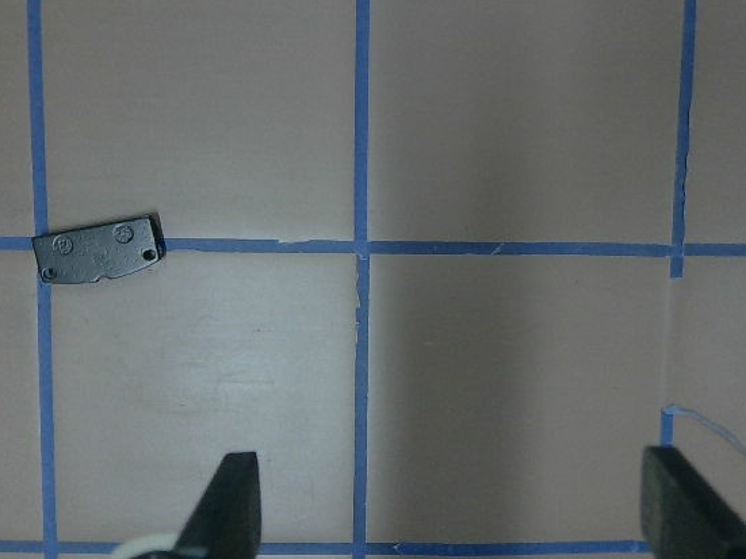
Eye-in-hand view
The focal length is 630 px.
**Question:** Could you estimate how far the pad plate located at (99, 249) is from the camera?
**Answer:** 46.1 cm

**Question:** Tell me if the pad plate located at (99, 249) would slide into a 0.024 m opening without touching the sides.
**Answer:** Nope

